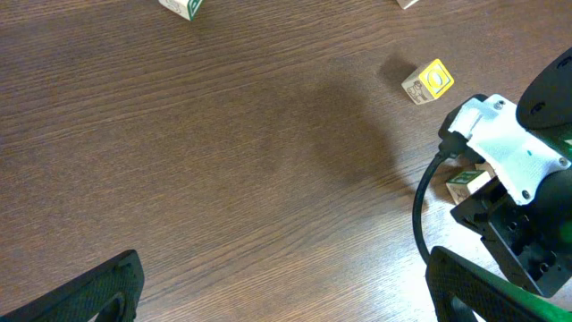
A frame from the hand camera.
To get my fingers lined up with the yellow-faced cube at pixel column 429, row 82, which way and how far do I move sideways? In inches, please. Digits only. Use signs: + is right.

5.6

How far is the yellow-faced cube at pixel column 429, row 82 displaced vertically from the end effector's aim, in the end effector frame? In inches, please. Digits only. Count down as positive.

-0.6

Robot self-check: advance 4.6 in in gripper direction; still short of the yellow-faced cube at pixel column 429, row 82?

Yes.

